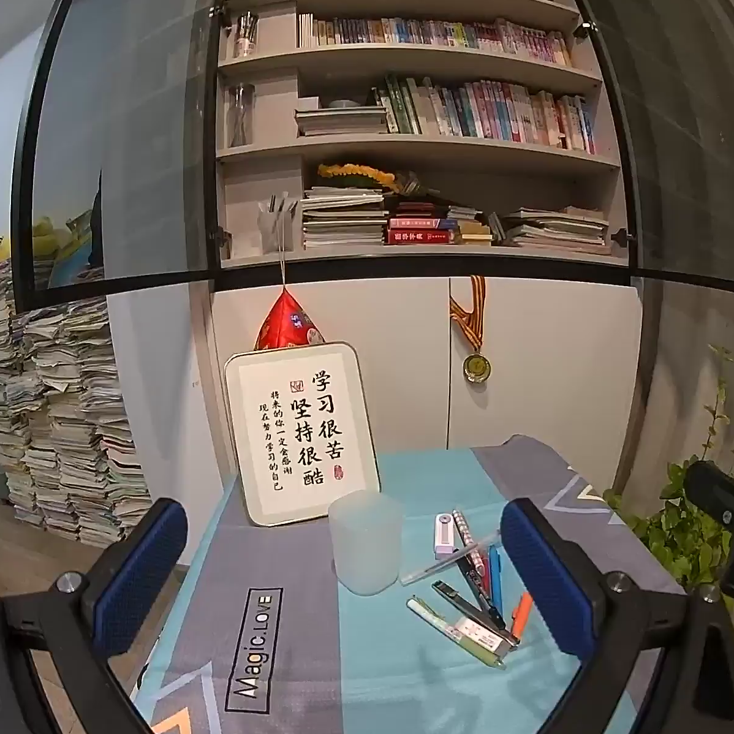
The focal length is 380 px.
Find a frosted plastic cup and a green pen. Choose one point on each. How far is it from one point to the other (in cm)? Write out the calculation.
Frosted plastic cup: at (358, 565), depth ≈ 34.9 cm
Green pen: at (419, 609), depth ≈ 33.4 cm
Offset across the image ≈ 7.9 cm
Depth offset = 34.9 - 33.4 = 1.5 cm
Straight-line distance = √(offset across the image² + depth offset²) = √(7.9² + 1.5²) = 8.0 cm
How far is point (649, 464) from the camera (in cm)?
80.8
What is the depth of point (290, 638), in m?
0.307
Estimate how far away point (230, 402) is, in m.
0.493
